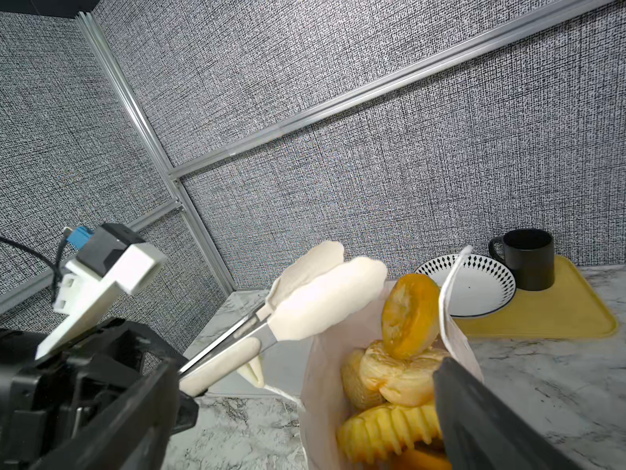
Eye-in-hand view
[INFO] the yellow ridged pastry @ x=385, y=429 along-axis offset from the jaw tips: 0.088 m
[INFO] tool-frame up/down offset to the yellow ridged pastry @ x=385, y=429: Down by 0.194 m
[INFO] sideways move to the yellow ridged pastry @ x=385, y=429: Right by 0.079 m
